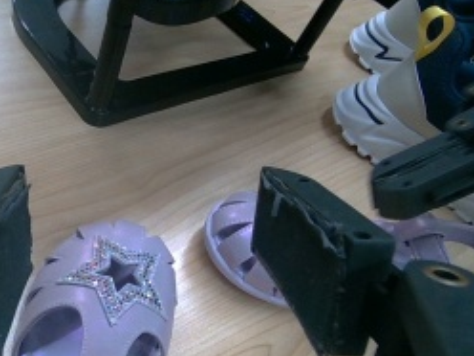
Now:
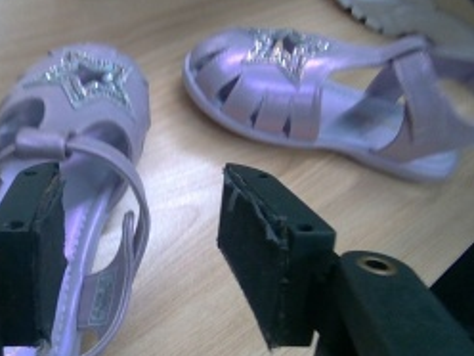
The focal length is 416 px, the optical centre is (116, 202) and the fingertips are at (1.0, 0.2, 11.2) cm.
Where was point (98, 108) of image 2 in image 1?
[133, 319]
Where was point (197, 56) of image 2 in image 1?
[220, 223]
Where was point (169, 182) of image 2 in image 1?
out of view
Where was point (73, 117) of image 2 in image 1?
[111, 339]
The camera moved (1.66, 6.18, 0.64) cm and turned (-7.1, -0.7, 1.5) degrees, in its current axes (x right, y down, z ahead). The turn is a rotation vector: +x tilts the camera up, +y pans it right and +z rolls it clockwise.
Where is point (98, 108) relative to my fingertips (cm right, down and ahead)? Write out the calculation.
In image 1: (133, 319)
Lens distortion: small
Corrected for the turn = (133, 319) rotated by (7.1, 0.7, -1.5) degrees = (140, 265)
Parallax in y = 265 − 108 = 157 px
Pixels from centre = 265 − 202 = 63 px
Depth = (focal length × move down − pixels from centre × move ahead) ÷ parallax = (416 × 6.18 − 63 × 0.64) ÷ 157 = (2570.88 − 40.32) ÷ 157 = 2530.56 ÷ 157 = 16.1 cm
Right of the camera = (x − centre x) × depth ÷ focal length = (98 − 116) × 16.1 ÷ 416 = -0.7 cm
Down from the camera = (y − centre y) × depth ÷ focal length = (108 − 202) × 16.1 ÷ 416 = -3.6 cm
Offset = (right, down, depth) − fingertips = (-0.7, -3.6, 16.1) − (1.0, 0.2, 11.2) = (-1.7, -3.8, 4.9) cm
Between the fingers? no
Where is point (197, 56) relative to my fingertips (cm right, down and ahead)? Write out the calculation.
In image 1: (220, 223)
Lens distortion: small
Corrected for the turn = (220, 223) rotated by (7.1, 0.7, -1.5) degrees = (225, 169)
Parallax in y = 169 − 56 = 113 px
Pixels from centre = 169 − 202 = -33 px
Depth = (focal length × move down − pixels from centre × move ahead) ÷ parallax = (416 × 6.18 − (-33) × 0.64) ÷ 113 = (2570.88 − (-21.12)) ÷ 113 = 2592 ÷ 113 = 22.9 cm
Right of the camera = (x − centre x) × depth ÷ focal length = (197 − 116) × 22.9 ÷ 416 = 4.5 cm
Down from the camera = (y − centre y) × depth ÷ focal length = (56 − 202) × 22.9 ÷ 416 = -8.0 cm
Offset = (right, down, depth) − fingertips = (4.5, -8.0, 22.9) − (1.0, 0.2, 11.2) = (3.5, -8.2, 11.7) cm
Between the fingers? no
